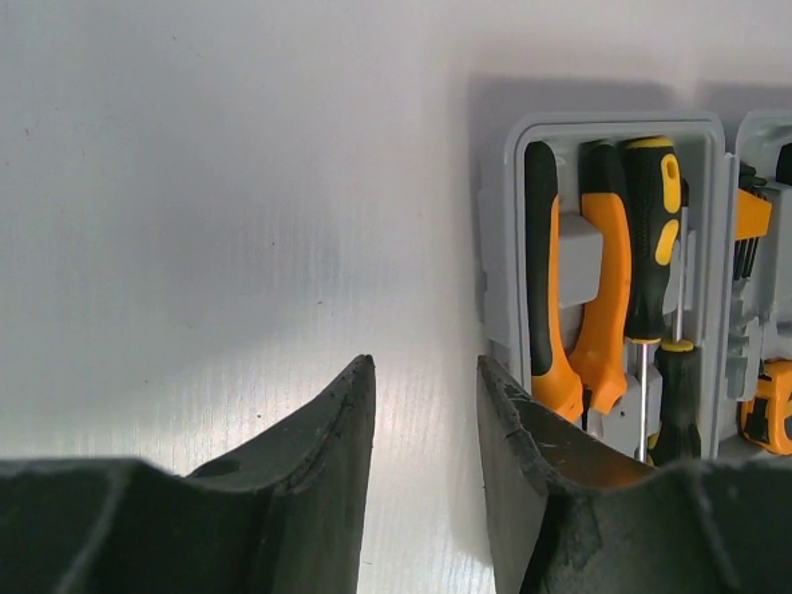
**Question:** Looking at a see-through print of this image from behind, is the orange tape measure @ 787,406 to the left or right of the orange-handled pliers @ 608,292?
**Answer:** Left

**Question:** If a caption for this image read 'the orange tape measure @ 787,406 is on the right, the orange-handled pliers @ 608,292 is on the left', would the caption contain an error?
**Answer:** No

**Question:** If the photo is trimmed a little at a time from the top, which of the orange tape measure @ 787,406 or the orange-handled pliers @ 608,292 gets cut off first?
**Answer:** The orange-handled pliers

